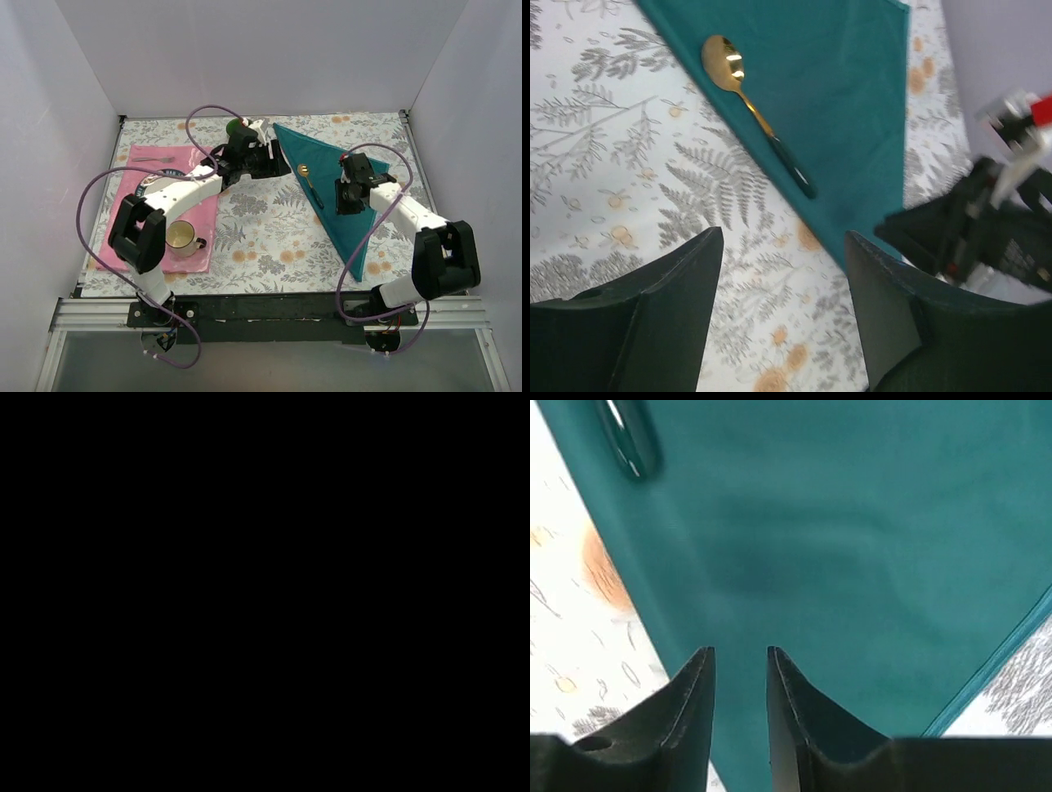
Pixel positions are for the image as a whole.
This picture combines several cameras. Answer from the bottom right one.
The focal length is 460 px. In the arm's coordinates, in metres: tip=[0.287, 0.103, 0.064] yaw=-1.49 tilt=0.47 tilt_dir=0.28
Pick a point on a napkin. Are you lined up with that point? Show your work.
Napkin: pixel (862, 488)
Going straight down, the gripper lands at: (753, 597)
Error right in the image ~ 0.041 m
Error up in the image ~ 0.046 m
Image right, in the arm's axes = (cos(yaw), sin(yaw)) = (cos(-1.49), sin(-1.49)) = (0.081, -0.997)
Image up, in the arm's axes = (-sin(yaw), cos(yaw)) = (0.997, 0.081)
Move = error right * image right + error up * image up = 0.041 * (0.081, -0.997) + 0.046 * (0.997, 0.081) = (0.049, -0.037) m
Target = tip + move = (0.287, 0.103) + (0.049, -0.037) = (0.336, 0.066) m
Distance to move = sqrt(0.049**2 + (-0.037)**2) = 0.061 m
Lined up (within 0.02 m)? 0.061 >= 0.02, so no
